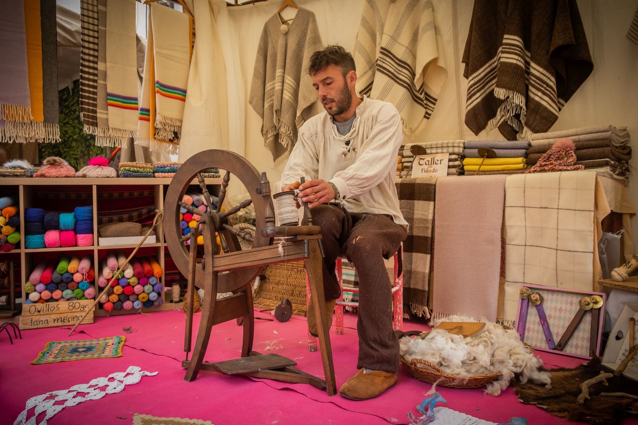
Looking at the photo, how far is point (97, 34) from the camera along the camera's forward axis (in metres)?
3.87

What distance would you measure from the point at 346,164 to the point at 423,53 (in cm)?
143

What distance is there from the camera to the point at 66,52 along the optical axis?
4.25 m

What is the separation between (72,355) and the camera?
8.38 ft

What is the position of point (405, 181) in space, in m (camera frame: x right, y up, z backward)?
(0.62, 0.22, -3.27)

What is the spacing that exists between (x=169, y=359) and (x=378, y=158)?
1543mm

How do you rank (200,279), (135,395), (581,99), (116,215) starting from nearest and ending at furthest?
(135,395) < (200,279) < (581,99) < (116,215)

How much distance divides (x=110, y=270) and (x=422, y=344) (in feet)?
7.79

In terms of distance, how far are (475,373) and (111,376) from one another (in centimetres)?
170

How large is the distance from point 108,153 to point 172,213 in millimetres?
2587

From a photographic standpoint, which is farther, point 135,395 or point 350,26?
point 350,26

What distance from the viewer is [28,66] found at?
3.51m

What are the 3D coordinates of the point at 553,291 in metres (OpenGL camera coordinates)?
(1.37, -0.46, -2.68)

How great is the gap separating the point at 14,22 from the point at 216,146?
1752 mm

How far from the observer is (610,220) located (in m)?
2.93

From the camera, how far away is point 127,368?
91.6 inches

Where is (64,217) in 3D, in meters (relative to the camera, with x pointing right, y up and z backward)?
(-1.88, -0.04, -3.41)

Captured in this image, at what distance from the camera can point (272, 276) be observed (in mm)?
3771

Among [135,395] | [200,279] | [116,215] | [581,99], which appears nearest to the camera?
[135,395]

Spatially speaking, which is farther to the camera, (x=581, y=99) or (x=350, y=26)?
(x=350, y=26)

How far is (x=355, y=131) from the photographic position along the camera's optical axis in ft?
8.34

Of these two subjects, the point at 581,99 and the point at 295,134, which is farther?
the point at 295,134

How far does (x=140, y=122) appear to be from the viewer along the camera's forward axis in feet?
13.5
